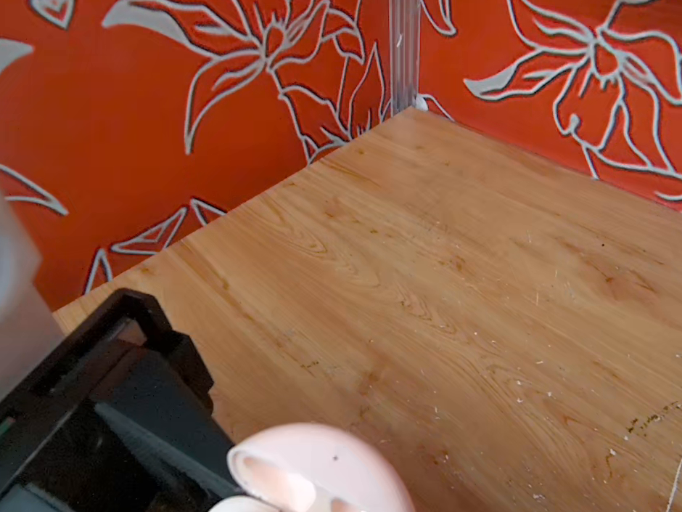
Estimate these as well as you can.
Determine whether the open pink case at <352, 478> is positioned farther from the camera than point <173, 247>.

no

Which is the far one, point <217, 243> or point <389, 385>?

point <217, 243>

How far from point <610, 338> is the open pink case at <352, 478> in centimeters?

45.2 cm

What is the distance between the camera and point <308, 122> in centimeters?

78.4 cm

How far is point <610, 338> from me, looking through this camera in centimeters?

46.8 cm

What's the camera-distance offset of point <395, 420> beyond point <495, 505> in centimeters?

6.4 cm

Estimate the real-world distance between point <217, 243> and point <308, 122>. Give it in centimeters.

25.7 cm

